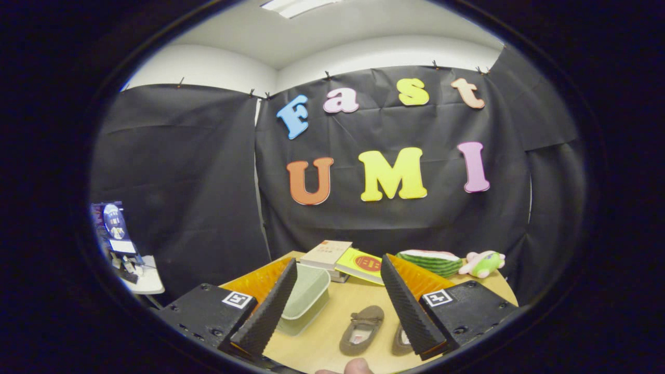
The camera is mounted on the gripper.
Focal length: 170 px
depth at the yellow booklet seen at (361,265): 24.0 inches
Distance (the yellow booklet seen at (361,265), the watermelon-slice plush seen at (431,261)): 10.8 inches
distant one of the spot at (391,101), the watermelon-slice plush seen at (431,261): the spot at (391,101)
